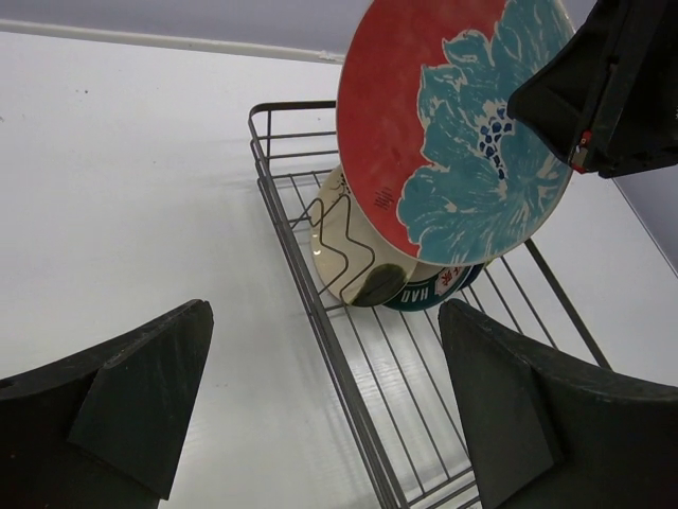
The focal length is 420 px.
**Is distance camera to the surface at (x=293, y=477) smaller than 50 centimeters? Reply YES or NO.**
YES

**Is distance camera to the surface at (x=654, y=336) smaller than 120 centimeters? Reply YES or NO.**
YES

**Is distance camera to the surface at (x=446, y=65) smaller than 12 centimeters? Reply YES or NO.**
NO

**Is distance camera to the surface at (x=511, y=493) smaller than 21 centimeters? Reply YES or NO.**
YES

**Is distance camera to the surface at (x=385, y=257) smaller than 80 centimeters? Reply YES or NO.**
YES

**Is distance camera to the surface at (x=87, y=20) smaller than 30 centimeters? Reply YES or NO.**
NO

